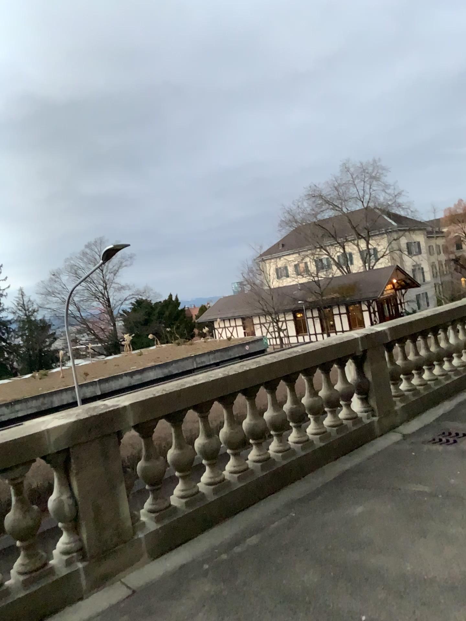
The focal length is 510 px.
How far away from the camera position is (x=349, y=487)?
4031 mm

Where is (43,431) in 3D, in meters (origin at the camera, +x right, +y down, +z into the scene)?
(-1.14, 0.77, 3.10)

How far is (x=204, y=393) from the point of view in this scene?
3939 mm

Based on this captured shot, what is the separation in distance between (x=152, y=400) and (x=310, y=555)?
1446mm

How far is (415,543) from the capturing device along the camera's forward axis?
296 centimetres

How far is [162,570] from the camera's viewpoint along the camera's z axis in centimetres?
325

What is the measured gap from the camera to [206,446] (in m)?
4.02

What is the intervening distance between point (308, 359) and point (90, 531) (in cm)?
242

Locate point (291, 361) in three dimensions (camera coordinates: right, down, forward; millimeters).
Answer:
(535, 521, 4633)

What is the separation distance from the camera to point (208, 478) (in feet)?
13.1

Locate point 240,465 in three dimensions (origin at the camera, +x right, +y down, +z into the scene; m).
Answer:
(0.07, 1.32, 4.18)

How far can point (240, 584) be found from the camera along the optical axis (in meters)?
2.90

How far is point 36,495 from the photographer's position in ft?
10.1

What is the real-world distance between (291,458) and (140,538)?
1536mm

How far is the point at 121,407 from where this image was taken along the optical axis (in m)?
3.44

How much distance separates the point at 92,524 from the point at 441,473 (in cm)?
258
